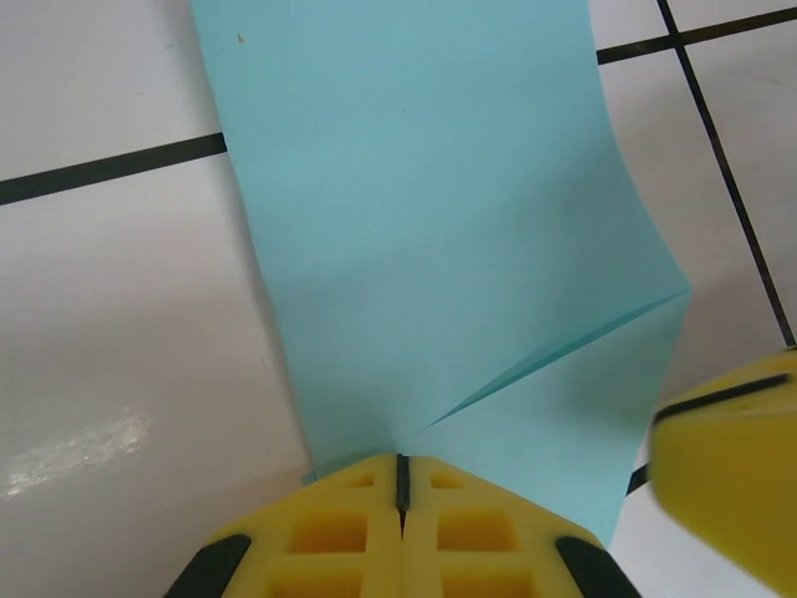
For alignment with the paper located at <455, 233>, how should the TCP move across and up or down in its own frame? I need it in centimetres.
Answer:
right by 1.1 centimetres; up by 3.8 centimetres
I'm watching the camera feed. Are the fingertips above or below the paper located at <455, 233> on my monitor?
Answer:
below
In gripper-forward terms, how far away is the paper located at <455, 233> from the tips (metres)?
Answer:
0.034 metres
